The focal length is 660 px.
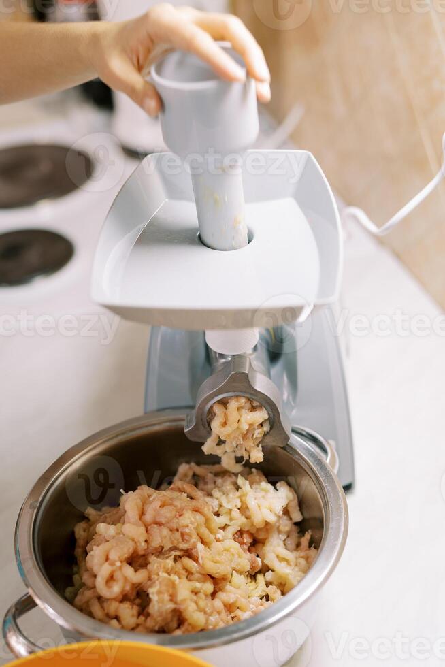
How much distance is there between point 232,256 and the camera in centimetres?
52

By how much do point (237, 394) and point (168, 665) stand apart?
0.21m

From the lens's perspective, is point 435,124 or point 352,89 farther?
point 352,89

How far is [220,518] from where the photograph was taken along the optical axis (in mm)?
608

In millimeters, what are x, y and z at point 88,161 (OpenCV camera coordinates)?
(-264, -337, 1304)

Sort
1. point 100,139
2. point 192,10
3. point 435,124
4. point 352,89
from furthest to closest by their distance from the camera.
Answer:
1. point 100,139
2. point 352,89
3. point 435,124
4. point 192,10

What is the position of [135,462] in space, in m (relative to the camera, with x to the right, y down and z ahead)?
(-0.09, 0.13, 0.66)

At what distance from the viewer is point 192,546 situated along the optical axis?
1.84ft

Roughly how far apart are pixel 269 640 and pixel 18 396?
1.69ft

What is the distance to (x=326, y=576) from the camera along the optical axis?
0.49m

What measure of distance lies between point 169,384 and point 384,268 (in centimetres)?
48

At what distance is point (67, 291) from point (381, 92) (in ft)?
1.87

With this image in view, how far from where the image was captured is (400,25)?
36.2 inches

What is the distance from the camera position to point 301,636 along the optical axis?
0.55m

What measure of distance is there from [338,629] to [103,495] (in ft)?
0.84

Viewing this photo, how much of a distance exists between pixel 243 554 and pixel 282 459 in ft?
0.31

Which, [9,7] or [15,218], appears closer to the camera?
[15,218]

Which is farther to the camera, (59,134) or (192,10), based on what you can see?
(59,134)

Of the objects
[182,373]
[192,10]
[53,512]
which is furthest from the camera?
[182,373]

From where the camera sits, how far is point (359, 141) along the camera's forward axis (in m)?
1.09

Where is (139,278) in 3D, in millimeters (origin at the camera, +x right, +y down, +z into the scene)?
(-63, -42, 504)

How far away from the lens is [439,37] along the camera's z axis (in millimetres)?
843

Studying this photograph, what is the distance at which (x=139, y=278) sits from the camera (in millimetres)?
503
